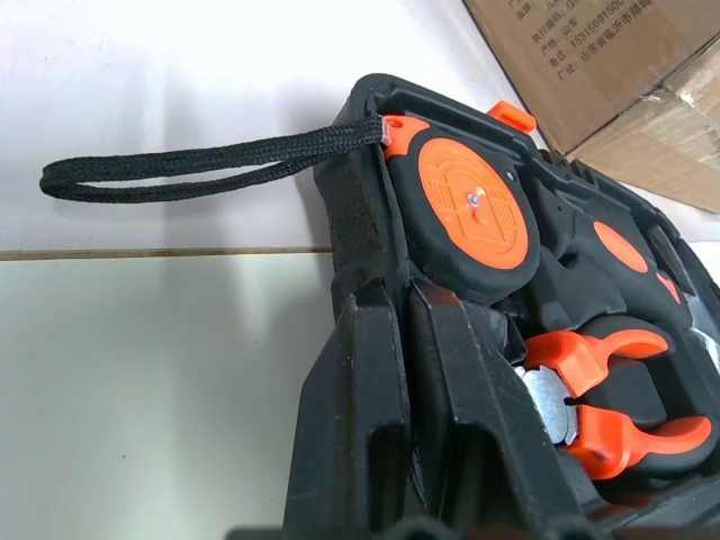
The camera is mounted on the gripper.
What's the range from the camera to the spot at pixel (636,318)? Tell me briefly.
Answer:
Along the camera's viewing axis, the spot at pixel (636,318) is 0.156 m out.
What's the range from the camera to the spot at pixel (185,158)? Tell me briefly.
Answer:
Along the camera's viewing axis, the spot at pixel (185,158) is 0.101 m out.
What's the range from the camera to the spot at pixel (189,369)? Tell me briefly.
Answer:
Along the camera's viewing axis, the spot at pixel (189,369) is 0.103 m out.
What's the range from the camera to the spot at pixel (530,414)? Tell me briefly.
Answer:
Along the camera's viewing axis, the spot at pixel (530,414) is 0.061 m out.
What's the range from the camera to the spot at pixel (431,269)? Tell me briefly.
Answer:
Along the camera's viewing axis, the spot at pixel (431,269) is 0.111 m out.
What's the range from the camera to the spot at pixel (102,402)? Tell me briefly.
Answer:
Along the camera's viewing axis, the spot at pixel (102,402) is 0.091 m out.
